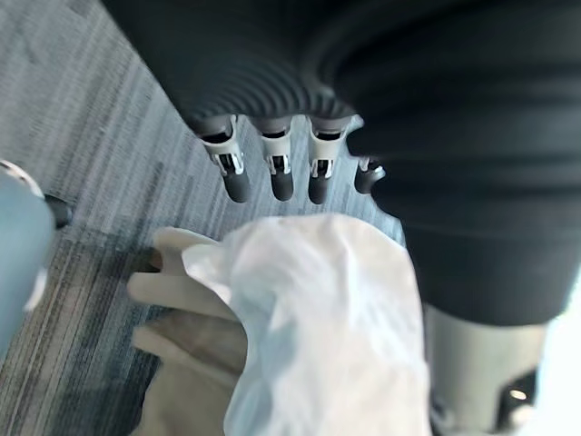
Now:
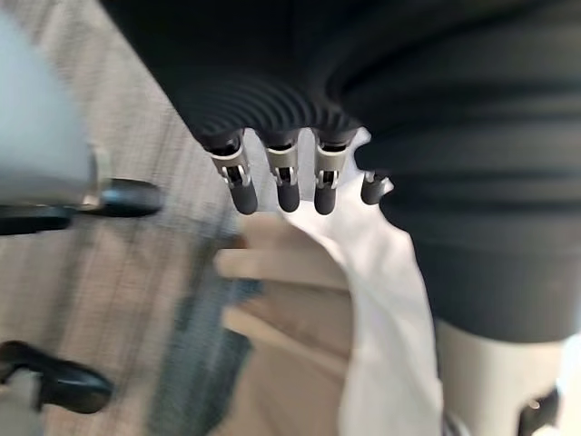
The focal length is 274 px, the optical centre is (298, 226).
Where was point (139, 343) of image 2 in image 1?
[40, 362]
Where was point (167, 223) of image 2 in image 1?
[75, 238]
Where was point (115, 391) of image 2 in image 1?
[13, 413]
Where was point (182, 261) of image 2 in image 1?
[90, 275]
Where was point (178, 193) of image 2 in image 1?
[87, 205]
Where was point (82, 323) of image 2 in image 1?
out of view
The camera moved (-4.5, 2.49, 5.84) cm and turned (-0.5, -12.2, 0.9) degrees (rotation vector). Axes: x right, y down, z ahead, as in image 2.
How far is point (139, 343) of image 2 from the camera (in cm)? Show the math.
Match in image 1: (40, 362)
Lens distortion: small
Without the rotation = (40, 362) rotated by (0.5, 12.2, -0.9) degrees = (135, 342)
Disparity in x = 135 - 139 = -4 px, too small to triangulate
Depth by eye ~ 50.8 cm
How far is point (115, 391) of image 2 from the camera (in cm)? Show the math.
Match in image 1: (13, 413)
Lens distortion: too large to triangulate
Depth by eye ~ 49.5 cm
